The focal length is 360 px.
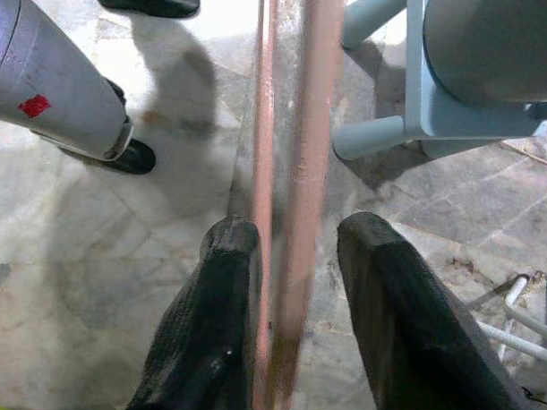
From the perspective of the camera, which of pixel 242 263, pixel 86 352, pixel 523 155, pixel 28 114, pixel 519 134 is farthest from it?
pixel 523 155

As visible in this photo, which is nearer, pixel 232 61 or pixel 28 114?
pixel 28 114

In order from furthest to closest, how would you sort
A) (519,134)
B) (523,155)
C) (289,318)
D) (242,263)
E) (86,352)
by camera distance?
(523,155) > (86,352) > (519,134) > (289,318) > (242,263)

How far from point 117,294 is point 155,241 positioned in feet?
0.423

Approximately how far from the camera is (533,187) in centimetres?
98.9

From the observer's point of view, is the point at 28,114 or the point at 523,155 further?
the point at 523,155

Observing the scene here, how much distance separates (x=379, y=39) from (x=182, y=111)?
18.69 inches

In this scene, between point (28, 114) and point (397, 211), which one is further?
point (397, 211)

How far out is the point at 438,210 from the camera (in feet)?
2.969

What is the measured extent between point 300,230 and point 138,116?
681mm

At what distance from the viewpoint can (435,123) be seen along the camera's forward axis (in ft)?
1.893

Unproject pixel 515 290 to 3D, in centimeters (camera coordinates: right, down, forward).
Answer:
(61.2, 21.6, 91.7)

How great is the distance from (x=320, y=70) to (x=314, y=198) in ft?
0.096

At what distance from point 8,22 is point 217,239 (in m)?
0.196

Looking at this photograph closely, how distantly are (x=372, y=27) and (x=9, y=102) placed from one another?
26.03 inches

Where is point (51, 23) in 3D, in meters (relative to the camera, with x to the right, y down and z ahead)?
(-0.140, -0.115, 0.227)

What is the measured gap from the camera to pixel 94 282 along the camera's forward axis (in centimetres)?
70.3

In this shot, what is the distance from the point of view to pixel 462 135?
0.593 m

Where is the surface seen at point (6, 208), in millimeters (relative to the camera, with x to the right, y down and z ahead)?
(-482, 6, 650)

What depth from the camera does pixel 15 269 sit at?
2.182 ft

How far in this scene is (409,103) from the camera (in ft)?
1.950

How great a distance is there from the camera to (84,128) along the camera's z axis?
0.299m

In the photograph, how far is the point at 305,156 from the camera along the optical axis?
3.31 inches
